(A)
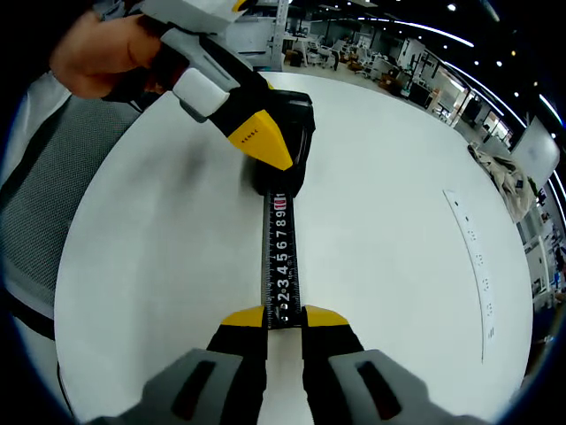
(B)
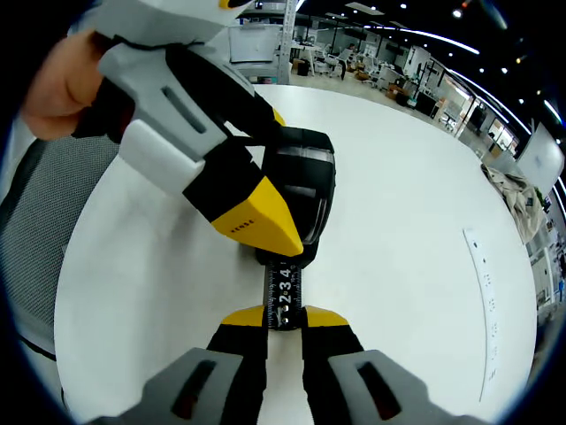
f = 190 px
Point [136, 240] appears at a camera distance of 14.0 cm.
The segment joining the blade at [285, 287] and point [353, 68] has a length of 560.1 cm.
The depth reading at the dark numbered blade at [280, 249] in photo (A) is 13.3 cm.
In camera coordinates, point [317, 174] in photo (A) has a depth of 20.3 cm.
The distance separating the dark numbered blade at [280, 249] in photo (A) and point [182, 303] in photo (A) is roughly 8.9 cm.
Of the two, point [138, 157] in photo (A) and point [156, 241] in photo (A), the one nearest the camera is point [156, 241] in photo (A).
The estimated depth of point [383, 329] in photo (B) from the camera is 12.0 cm.
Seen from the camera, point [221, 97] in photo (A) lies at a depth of 8.6 cm.
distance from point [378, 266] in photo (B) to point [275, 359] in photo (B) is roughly 11.8 cm
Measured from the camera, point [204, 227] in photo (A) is 15.4 cm away.
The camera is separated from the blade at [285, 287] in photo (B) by 11.6 cm.
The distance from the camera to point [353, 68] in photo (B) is 356.2 cm.
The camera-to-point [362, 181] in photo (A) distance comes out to 20.7 cm.
